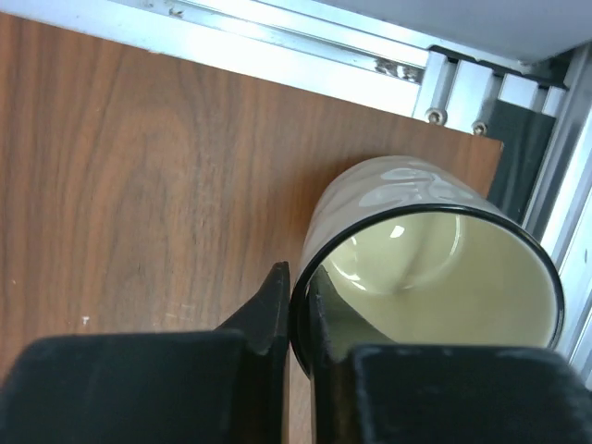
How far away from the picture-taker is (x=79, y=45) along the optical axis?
17.8 centimetres

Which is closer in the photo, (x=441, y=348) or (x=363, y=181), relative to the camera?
(x=441, y=348)

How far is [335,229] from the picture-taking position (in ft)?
0.38

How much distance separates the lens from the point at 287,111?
0.626ft

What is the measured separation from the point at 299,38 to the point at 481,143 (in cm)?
11.7

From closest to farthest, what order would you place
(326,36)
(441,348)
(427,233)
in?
1. (441,348)
2. (427,233)
3. (326,36)

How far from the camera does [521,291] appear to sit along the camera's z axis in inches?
5.13

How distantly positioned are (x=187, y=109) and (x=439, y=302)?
0.16 metres

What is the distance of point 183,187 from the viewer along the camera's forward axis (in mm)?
195

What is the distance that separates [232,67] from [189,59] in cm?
2.2

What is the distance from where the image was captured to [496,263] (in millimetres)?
142

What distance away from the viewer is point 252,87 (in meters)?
0.19

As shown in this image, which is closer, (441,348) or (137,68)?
(441,348)

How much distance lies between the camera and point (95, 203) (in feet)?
0.64

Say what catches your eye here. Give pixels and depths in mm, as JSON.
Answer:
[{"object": "cream bowl", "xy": [425, 250], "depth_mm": 180}]

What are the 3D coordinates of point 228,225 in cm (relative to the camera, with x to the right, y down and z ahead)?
(-4.1, -0.1, 20.1)

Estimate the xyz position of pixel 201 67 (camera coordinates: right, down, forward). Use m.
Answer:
(-0.052, -0.082, 0.184)

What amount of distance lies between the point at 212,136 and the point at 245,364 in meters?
0.17
